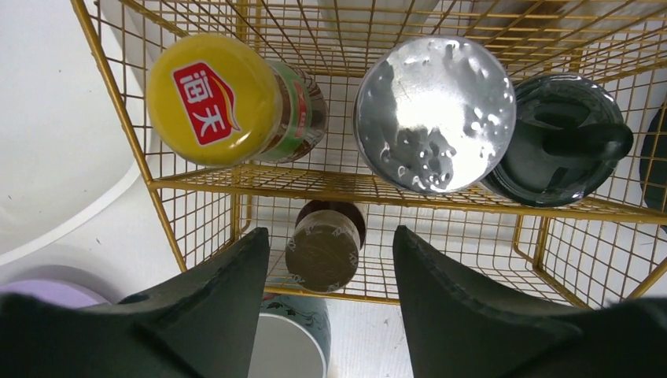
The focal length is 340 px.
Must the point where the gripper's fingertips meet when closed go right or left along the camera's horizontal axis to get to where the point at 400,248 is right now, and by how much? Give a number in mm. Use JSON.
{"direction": "right", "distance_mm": 28}

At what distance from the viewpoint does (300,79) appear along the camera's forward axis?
142 millimetres

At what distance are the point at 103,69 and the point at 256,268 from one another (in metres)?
0.095

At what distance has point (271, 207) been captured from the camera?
1.053ft

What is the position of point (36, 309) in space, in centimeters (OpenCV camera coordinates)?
(-3.3, 1.3, 3.7)

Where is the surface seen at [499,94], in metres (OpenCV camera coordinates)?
(0.057, -0.033, 0.115)

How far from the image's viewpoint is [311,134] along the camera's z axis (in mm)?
161

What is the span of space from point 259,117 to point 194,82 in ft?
0.057

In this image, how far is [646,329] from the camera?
34mm

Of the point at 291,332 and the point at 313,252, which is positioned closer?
the point at 313,252

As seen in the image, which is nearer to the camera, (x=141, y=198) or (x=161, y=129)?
(x=161, y=129)

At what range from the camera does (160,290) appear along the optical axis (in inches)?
3.16

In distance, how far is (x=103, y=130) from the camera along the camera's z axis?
321mm

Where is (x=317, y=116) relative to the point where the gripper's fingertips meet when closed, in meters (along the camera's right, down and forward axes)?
(-0.007, -0.055, 0.018)

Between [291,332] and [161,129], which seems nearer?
[161,129]

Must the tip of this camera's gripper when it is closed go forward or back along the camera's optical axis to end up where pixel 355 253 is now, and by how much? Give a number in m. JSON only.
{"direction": "back", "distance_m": 0.023}

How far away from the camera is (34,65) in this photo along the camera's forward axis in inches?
12.46

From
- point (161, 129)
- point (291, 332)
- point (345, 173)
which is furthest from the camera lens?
point (345, 173)

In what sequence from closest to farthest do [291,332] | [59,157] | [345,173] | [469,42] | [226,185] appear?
1. [469,42]
2. [226,185]
3. [291,332]
4. [345,173]
5. [59,157]

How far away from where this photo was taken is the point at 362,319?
338 mm

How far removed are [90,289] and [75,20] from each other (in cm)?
26.4

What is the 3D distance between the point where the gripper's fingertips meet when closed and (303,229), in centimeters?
2.6

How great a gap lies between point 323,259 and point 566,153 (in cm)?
10.6

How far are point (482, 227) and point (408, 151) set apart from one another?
0.223 meters

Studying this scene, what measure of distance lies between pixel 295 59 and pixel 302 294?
18.6cm

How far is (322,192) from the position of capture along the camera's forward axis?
158 mm

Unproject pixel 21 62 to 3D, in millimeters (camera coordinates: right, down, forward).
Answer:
(-294, -122, 317)
